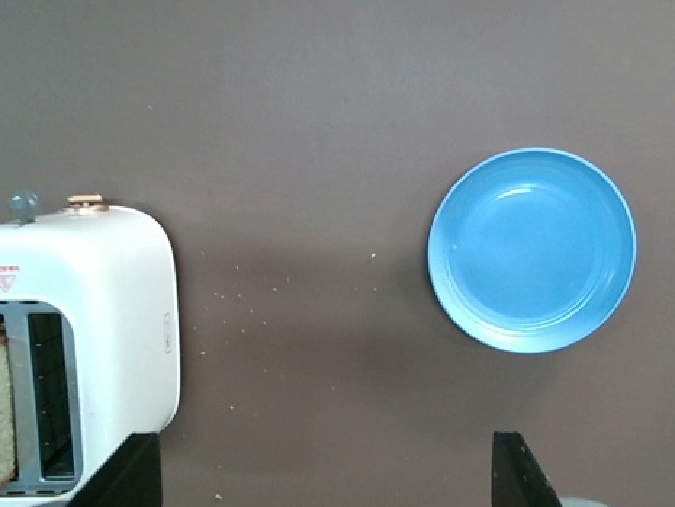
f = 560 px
A string stretched from pixel (x=456, y=212) to pixel (x=431, y=423) would measure nine inches.
From the look of it, pixel (x=240, y=491) is twenty-four inches from the camera.
In camera coordinates, pixel (x=83, y=379) has a depth of sixteen inches.
In camera coordinates, pixel (x=412, y=99) has a depth of twenty-one inches.
